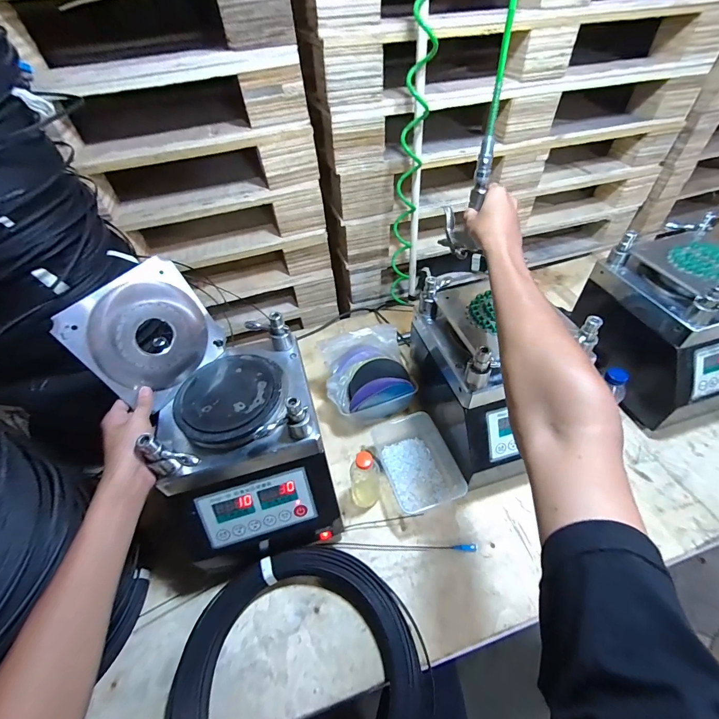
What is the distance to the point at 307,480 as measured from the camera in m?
0.50

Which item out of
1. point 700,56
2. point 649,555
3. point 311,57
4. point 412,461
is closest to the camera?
point 649,555

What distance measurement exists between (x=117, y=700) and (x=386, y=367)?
650mm

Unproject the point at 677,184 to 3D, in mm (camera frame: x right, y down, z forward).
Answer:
(1065, -586, 1163)

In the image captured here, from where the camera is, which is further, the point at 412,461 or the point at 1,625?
the point at 412,461

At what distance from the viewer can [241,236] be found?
2.993 feet

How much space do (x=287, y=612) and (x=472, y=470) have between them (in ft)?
1.20

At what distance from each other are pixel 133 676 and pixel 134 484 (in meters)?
0.33

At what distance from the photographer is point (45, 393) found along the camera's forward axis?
610 millimetres

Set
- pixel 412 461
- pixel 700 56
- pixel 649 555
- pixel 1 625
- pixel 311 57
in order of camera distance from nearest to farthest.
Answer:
1. pixel 649 555
2. pixel 1 625
3. pixel 412 461
4. pixel 311 57
5. pixel 700 56

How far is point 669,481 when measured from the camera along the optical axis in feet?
2.08

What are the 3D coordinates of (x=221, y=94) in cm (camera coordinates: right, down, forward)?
(-42.1, -80.7, 107.2)

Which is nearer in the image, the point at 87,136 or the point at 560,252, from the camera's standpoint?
the point at 87,136

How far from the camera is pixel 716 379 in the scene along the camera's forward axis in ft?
2.02

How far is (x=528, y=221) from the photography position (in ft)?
3.62

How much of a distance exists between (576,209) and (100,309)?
1.32 metres

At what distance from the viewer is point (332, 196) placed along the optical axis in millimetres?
969

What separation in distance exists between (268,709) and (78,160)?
100.0cm

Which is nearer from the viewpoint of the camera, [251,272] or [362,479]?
[362,479]

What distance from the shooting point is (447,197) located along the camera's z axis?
960mm

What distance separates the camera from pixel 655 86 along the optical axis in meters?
0.97

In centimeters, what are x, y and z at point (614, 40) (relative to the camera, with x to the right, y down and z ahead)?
(84.5, -105.5, 115.4)

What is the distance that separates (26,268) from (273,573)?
22.76 inches
